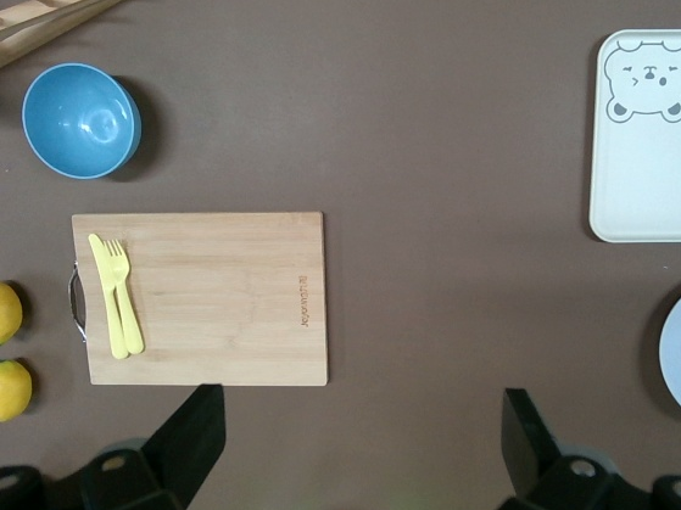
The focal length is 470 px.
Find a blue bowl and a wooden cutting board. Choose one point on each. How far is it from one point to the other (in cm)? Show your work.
Blue bowl: at (79, 116), depth: about 58.9 cm
Wooden cutting board: at (225, 286), depth: about 62.6 cm
Gap across the image: about 27.8 cm
Depth gap = 62.6 - 58.9 = 3.7 cm
Total distance = sqrt(gap across the image^2 + depth gap^2) = sqrt(27.8^2 + 3.7^2) = 28.0 cm
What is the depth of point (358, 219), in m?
0.625
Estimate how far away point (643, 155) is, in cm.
60.8
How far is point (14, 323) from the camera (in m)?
0.619
